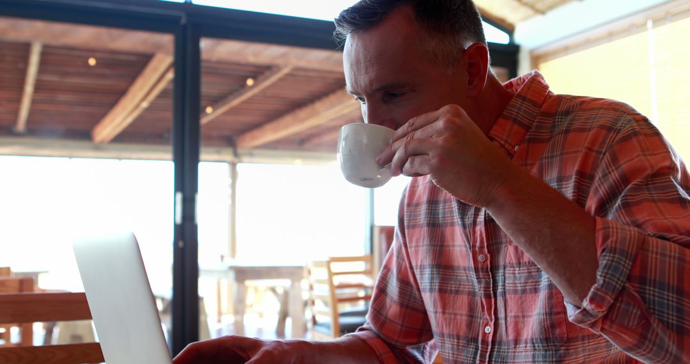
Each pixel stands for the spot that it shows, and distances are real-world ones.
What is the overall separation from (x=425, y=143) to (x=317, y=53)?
3112 mm

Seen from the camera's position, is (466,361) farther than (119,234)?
Yes

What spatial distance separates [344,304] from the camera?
4656 millimetres

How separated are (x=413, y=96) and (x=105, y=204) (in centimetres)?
258

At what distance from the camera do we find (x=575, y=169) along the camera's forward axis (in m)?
0.97

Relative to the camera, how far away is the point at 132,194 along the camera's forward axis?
329cm

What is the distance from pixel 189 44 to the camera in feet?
11.1

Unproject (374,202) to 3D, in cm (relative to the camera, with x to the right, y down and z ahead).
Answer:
(20, 13, 426)

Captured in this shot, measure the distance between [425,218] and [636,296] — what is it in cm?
55

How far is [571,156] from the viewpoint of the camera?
990 mm

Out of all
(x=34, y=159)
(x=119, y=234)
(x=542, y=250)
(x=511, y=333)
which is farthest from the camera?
(x=34, y=159)

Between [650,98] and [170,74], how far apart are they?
2699 millimetres

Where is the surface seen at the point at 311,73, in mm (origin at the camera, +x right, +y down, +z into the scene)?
(-199, -643, 3812)

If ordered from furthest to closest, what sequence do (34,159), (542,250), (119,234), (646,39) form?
(646,39), (34,159), (542,250), (119,234)

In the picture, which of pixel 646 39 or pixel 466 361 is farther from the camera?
pixel 646 39

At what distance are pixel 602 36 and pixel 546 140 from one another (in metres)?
3.26

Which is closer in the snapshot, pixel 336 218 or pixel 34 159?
pixel 34 159

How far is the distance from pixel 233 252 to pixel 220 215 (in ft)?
0.81

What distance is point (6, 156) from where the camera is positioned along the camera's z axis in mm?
3061

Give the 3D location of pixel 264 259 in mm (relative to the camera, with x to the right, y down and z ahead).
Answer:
(-480, 461, 3812)

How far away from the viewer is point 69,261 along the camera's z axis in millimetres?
2982

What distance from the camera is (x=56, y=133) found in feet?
10.3

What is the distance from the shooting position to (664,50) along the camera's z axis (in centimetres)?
361
